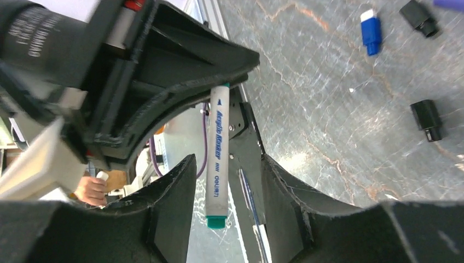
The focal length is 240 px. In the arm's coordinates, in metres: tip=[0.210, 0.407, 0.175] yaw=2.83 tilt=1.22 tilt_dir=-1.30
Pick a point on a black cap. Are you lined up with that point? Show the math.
Black cap: at (415, 12)
Going straight down, the gripper lands at: (228, 158)
Offset right in the picture ≈ 0.050 m
Offset up in the picture ≈ 0.117 m
Picture right, in the arm's axes = (cos(yaw), sin(yaw)) = (cos(2.83), sin(2.83)) = (-0.952, 0.307)
Picture up, in the arm's axes = (-sin(yaw), cos(yaw)) = (-0.307, -0.952)
Move = offset right × picture right + offset up × picture up = 0.050 × (-0.952, 0.307) + 0.117 × (-0.307, -0.952) = (-0.084, -0.096) m
Goal = tip + move = (0.210, 0.407) + (-0.084, -0.096) = (0.126, 0.311) m
Length of the move = √((-0.084)² + (-0.096)²) = 0.128 m
Lined up (within 0.02 m)? 0.128 ≥ 0.02, so no
